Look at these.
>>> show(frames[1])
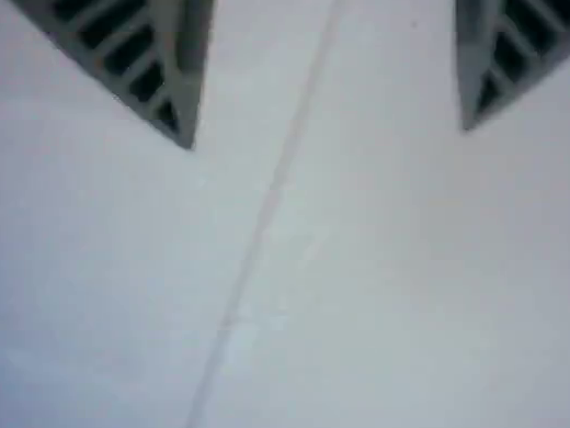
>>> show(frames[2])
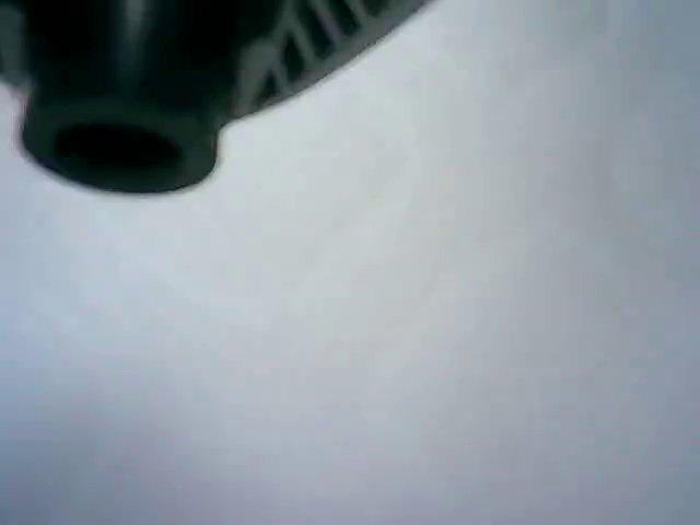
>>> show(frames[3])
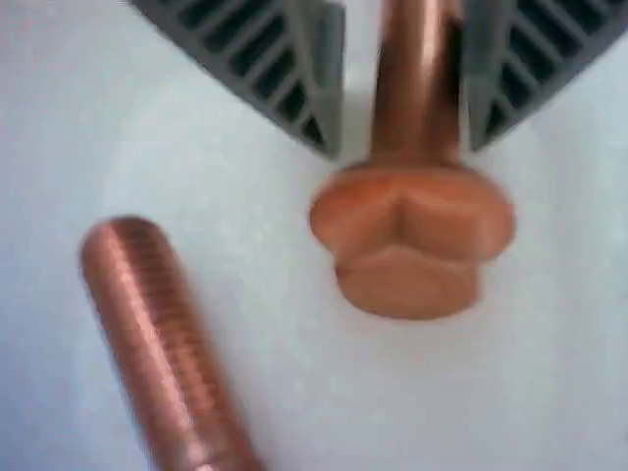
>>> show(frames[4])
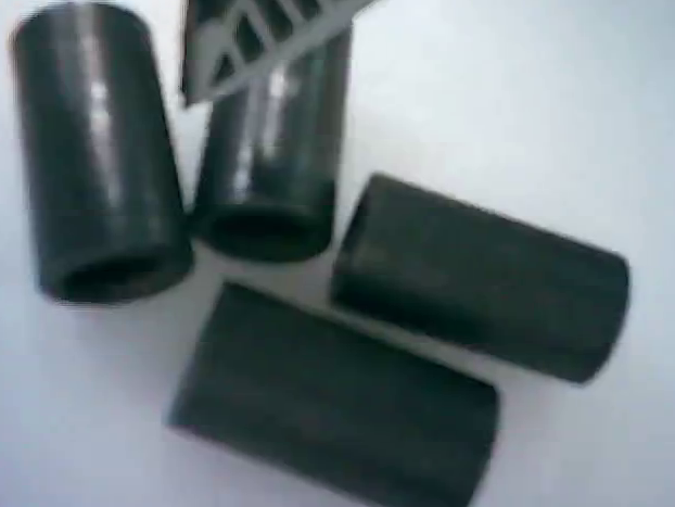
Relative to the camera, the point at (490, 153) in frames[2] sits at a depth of 0.176 m.
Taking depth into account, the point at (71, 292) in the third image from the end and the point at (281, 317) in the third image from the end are 0.086 m apart.
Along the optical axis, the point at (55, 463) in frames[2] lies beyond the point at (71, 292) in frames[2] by 0.039 m.
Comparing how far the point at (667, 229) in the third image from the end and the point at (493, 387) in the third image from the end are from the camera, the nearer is the point at (667, 229) in the third image from the end.
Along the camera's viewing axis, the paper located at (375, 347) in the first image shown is 0.202 m out.
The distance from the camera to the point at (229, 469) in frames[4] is 0.209 m.
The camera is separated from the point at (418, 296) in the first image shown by 0.207 m.
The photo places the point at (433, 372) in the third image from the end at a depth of 0.215 m.
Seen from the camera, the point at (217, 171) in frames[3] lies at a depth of 0.118 m.
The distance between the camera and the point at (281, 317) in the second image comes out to 0.205 m.
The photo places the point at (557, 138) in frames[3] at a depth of 0.111 m.
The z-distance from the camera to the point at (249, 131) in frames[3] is 0.115 m.
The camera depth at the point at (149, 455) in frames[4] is 0.205 m.
